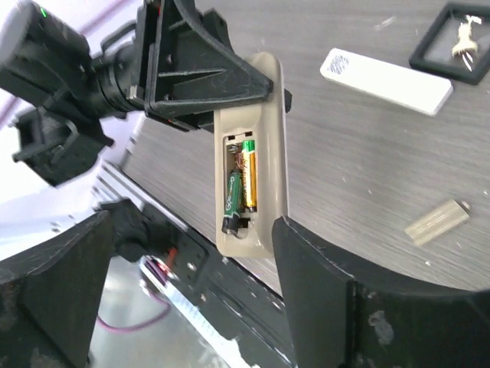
How big is the gap between the gripper tips and the shorter white remote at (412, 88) (cm)? Return JSON. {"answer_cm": 33.8}
